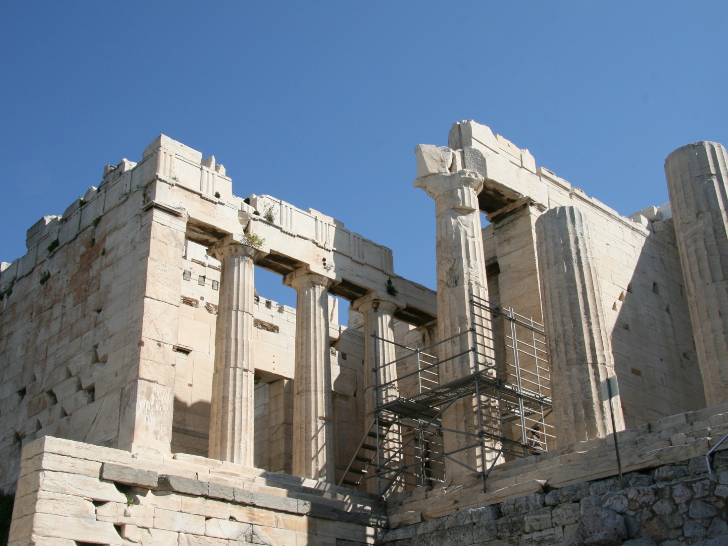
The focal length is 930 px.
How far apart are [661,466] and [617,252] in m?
11.1

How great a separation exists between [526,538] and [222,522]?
499cm

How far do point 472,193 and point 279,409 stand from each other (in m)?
7.57

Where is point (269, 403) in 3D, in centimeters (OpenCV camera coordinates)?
(-243, 335, 2366)

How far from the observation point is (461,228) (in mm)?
19093

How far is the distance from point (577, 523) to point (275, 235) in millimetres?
9873

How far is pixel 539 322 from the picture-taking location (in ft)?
66.6

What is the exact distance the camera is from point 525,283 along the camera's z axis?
21007 millimetres

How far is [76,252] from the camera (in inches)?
801

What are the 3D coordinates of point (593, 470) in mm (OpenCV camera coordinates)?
(3375, 2916, 13690)

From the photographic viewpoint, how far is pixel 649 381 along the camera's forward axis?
71.4ft

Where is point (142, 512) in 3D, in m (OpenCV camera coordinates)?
(-3.45, 3.72, 14.38)

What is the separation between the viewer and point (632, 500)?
12286 mm

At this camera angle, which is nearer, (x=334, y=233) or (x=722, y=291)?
(x=722, y=291)

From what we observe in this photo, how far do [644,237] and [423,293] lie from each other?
6231 millimetres

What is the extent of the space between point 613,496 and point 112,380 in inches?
362

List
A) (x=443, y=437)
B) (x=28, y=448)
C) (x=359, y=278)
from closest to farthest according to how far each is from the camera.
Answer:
(x=28, y=448) → (x=443, y=437) → (x=359, y=278)

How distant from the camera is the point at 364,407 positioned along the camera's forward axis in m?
24.1

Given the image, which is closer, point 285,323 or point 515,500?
point 515,500

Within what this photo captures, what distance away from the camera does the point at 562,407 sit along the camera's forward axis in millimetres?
15682

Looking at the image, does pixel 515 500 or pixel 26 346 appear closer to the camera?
pixel 515 500

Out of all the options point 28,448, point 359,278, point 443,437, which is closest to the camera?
point 28,448

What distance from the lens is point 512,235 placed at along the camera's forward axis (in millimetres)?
21786
